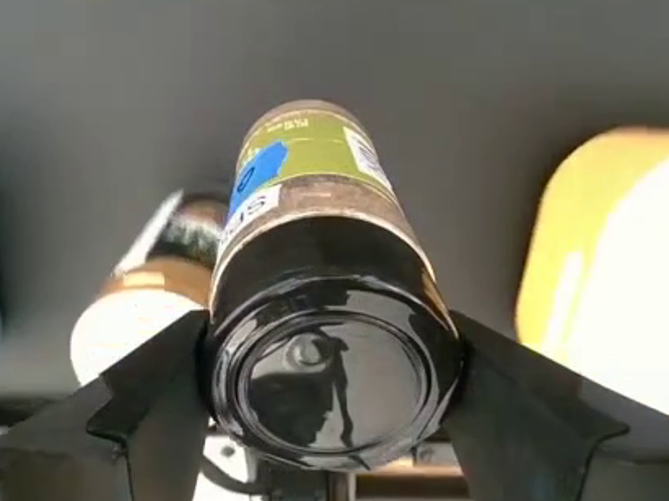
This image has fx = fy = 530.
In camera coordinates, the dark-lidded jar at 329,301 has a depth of 81 mm.
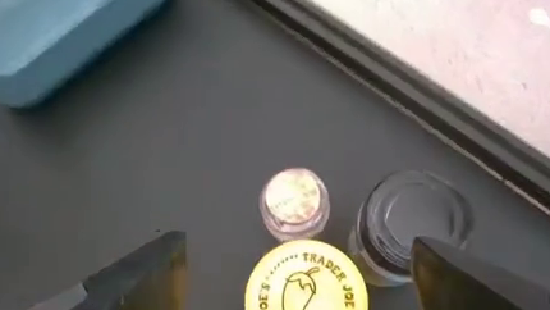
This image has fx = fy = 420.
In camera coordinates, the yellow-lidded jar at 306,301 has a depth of 157 mm.
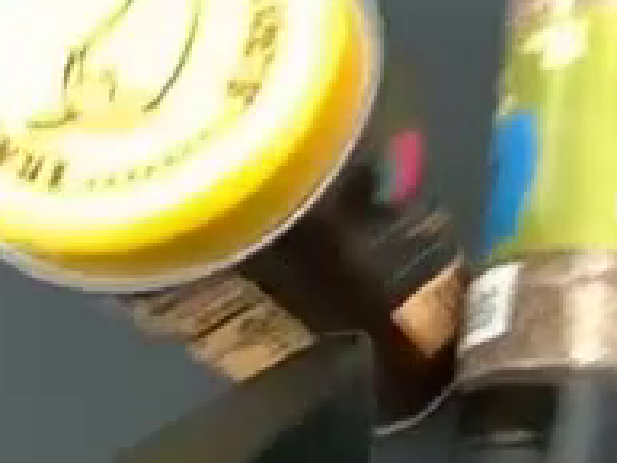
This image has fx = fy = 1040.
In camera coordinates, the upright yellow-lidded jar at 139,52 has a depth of 118 mm.
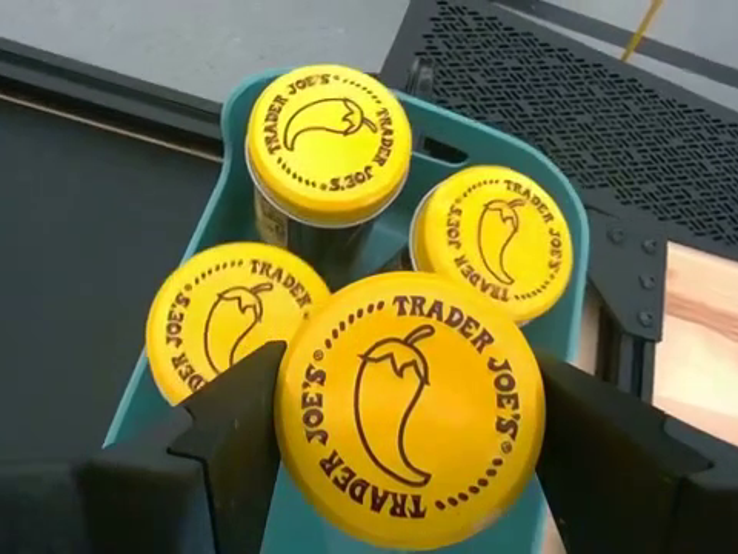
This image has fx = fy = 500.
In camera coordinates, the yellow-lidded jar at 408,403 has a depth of 81 mm.
